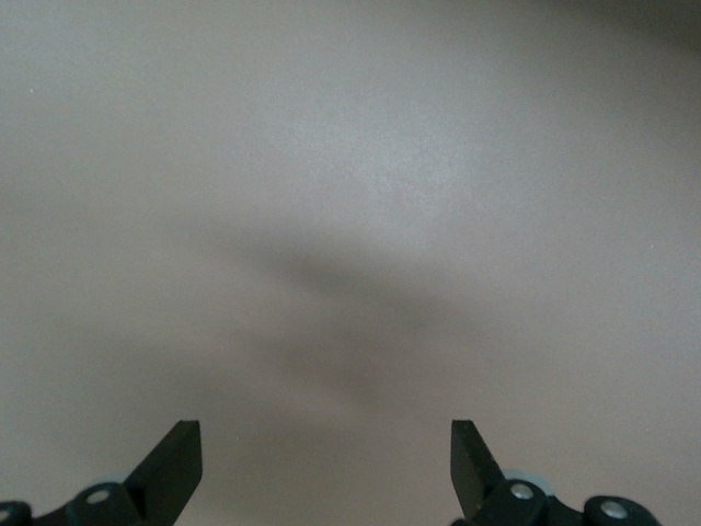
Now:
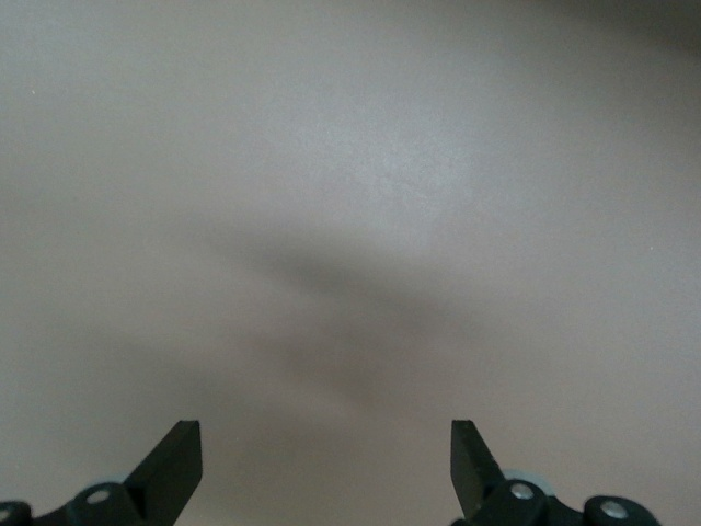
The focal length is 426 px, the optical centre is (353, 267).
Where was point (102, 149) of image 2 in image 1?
[100, 148]
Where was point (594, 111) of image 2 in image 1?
[594, 109]
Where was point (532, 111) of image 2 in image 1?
[532, 109]
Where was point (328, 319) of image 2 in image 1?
[327, 318]
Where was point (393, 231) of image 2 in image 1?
[393, 230]
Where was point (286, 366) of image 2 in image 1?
[285, 366]
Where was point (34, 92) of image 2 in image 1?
[32, 91]
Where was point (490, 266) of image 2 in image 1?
[490, 265]
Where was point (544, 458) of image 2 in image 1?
[545, 458]
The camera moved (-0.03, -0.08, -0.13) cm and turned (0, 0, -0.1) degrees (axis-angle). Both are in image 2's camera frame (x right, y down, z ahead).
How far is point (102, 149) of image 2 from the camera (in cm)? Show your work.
In image 1: (100, 148)
Lens distortion: small
Corrected for the turn = (100, 148) rotated by (0, 0, 0.1) degrees = (100, 148)
Disparity in x = 100 - 102 = -2 px, too small to triangulate
Estimated depth ≈ 38.6 cm
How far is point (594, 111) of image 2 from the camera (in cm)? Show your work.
In image 1: (594, 109)
Lens distortion: small
Corrected for the turn = (594, 109) rotated by (0, 0, 0.1) degrees = (594, 109)
Disparity in y = 109 - 111 = -2 px, too small to triangulate
Estimated depth ≈ 36.1 cm
